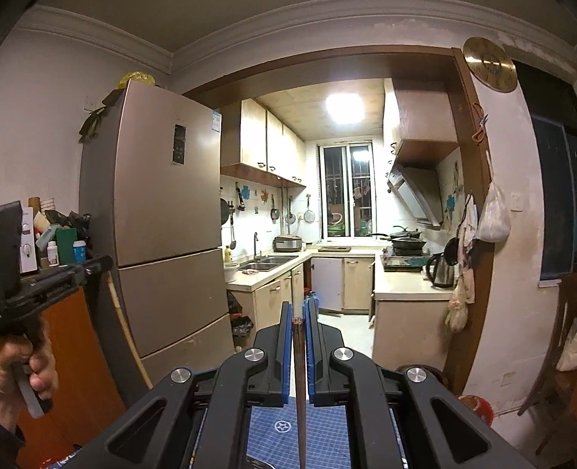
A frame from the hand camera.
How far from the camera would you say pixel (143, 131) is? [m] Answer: 0.710 metres
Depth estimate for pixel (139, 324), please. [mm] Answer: 701 millimetres
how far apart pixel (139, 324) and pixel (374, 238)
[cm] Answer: 295.3 centimetres
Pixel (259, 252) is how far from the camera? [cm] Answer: 267.9 centimetres
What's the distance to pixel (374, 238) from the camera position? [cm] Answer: 310.0 centimetres
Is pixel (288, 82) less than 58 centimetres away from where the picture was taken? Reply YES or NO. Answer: NO
